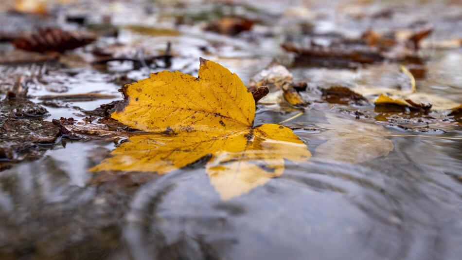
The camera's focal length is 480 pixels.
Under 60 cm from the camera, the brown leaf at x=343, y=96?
yep
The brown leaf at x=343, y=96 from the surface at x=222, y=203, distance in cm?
15.5 cm
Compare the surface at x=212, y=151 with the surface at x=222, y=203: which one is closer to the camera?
the surface at x=222, y=203
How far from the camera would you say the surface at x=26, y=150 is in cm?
21.2 cm
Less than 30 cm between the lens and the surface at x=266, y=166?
yep
